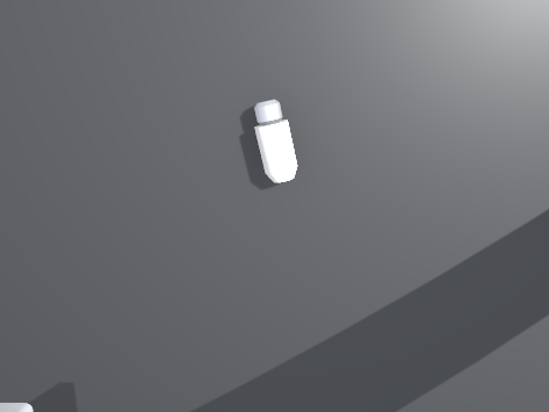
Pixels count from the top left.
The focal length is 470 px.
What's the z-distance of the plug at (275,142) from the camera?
Estimated at 29.2 centimetres.
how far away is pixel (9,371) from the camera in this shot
Around 37.1 centimetres.
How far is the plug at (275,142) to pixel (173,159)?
Approximately 7.4 centimetres.
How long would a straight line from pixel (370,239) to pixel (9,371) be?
Straight line: 29.4 centimetres.
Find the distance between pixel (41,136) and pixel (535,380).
About 39.9 centimetres, straight-line.
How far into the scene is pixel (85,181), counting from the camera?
Pixel (85,181) sits about 32.7 centimetres away.
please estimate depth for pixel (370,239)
It's 32.9 centimetres away.
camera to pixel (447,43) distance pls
Depth: 29.2 centimetres.
